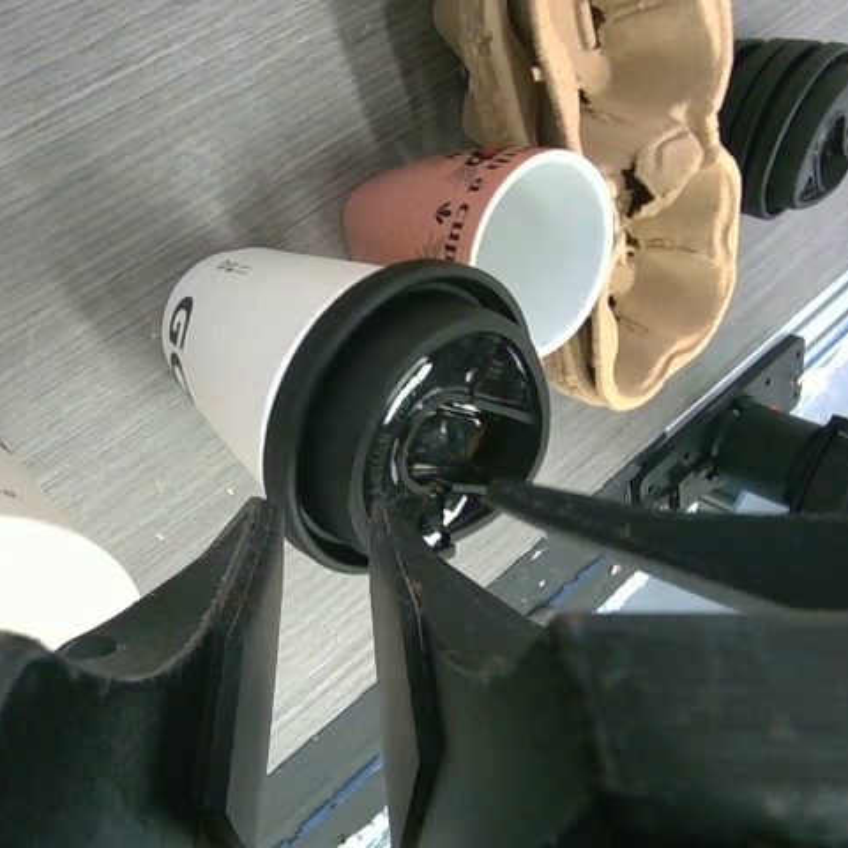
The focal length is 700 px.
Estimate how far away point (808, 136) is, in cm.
34.5
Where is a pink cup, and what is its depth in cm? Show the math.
Position in the image: (520, 212)
Edges: (393, 169), (607, 278)
Span in pixels = √((607 − 393)² + (278 − 169)²) = 240 px
Real span ≈ 8.7 cm
Depth = focal length × real span / span in pixels = 700 × 8.7 / 240 = 25.4 cm
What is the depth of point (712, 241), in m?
0.32
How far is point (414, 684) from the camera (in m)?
0.07
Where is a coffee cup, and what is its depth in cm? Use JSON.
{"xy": [363, 384], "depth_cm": 15.5}
